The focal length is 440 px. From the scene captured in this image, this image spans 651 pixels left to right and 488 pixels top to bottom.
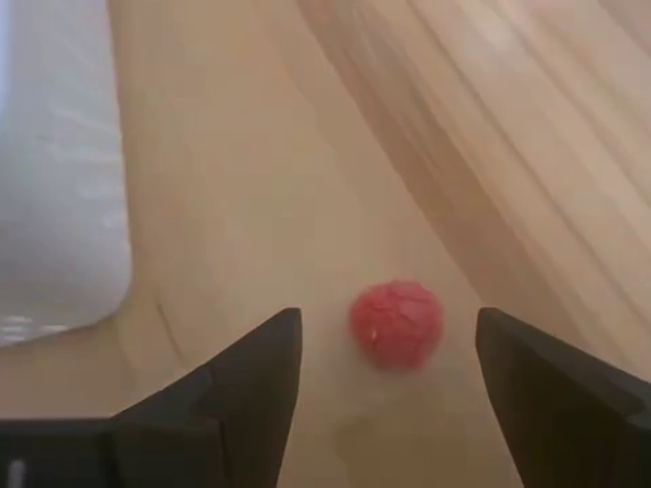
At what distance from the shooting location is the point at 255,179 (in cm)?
16.2

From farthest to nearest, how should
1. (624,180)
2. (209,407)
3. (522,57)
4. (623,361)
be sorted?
(522,57)
(624,180)
(623,361)
(209,407)

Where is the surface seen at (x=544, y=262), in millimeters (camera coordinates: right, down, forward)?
(80, 7, 154)

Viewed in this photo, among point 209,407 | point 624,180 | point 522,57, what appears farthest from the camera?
point 522,57

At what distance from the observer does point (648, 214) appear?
0.163m

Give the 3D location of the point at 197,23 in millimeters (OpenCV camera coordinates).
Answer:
(-54, -94, 190)

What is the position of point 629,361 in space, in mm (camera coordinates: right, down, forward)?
(103, 40, 141)

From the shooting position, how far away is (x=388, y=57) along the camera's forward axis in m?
0.187

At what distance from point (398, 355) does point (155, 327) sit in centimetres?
7.6

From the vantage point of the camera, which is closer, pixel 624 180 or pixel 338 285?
pixel 338 285

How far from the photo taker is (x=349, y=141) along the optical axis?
17.0 cm

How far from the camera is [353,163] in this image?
166 millimetres

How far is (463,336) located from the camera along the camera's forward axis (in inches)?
5.60

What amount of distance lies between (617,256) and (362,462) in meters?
0.118

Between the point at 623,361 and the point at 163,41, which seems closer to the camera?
the point at 623,361

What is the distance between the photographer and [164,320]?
14.1 centimetres

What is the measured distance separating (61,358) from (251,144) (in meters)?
0.094

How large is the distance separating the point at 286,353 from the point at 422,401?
67 mm

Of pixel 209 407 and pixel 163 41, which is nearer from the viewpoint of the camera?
pixel 209 407

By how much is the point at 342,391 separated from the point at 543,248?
0.089 metres

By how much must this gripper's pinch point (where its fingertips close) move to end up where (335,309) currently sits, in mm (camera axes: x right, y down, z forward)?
(-14, 2, 36)

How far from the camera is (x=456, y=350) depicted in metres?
0.140

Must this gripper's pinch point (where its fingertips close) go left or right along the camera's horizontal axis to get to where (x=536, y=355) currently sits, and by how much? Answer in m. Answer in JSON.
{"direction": "right", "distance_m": 0.020}

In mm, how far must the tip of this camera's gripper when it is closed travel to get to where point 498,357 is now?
26

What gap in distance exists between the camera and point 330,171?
164 millimetres

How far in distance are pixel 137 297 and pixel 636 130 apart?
0.682ft

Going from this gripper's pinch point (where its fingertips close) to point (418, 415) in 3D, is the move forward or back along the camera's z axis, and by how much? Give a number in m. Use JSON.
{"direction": "forward", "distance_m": 0.024}
